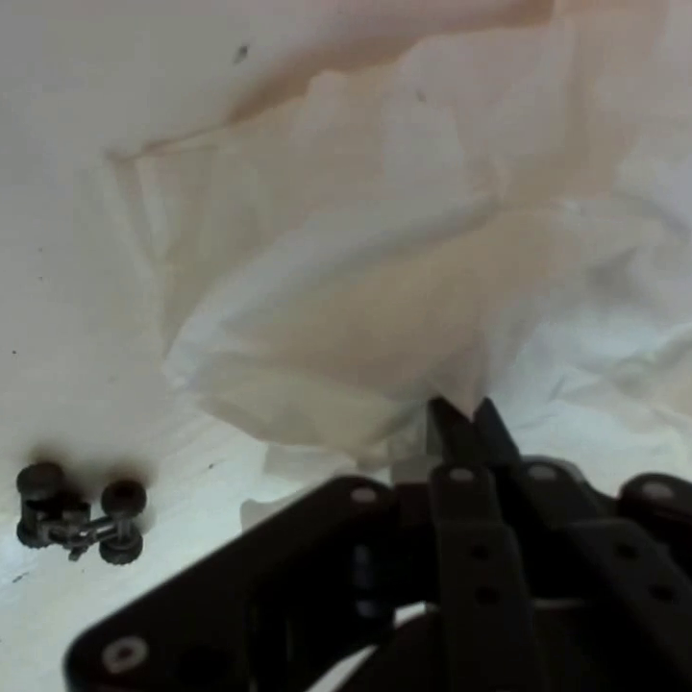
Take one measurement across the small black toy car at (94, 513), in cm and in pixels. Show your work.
Physical size ≈ 3.5 cm
Opposite edges: (20, 506), (137, 517)
Apparent size = √((137 − 20)² + (517 − 506)²) = 118 px
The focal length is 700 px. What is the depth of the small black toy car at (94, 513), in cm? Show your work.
Depth = focal length × physical size ÷ apparent size = 700 × 3.5 ÷ 118 = 20.8 cm
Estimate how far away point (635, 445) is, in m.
0.191
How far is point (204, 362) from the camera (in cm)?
18.0
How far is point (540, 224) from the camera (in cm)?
16.0
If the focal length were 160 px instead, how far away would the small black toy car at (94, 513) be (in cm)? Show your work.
Depth = focal length × physical size ÷ apparent size = 160 × 3.5 ÷ 118 = 4.7 cm
